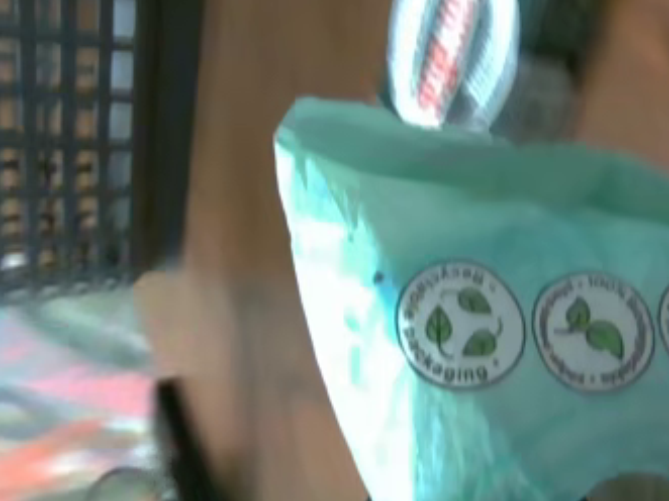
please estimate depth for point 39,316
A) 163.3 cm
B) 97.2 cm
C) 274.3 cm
B

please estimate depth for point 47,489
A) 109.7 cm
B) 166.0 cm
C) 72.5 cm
A

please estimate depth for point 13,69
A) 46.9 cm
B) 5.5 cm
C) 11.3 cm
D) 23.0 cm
A

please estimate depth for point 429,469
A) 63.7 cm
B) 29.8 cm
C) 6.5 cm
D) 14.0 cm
C

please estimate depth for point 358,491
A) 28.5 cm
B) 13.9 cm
A

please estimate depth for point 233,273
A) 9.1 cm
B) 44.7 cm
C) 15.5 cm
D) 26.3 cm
B

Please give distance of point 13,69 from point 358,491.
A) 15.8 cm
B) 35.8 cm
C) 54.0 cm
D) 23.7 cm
B

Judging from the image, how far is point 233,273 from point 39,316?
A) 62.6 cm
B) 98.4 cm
A

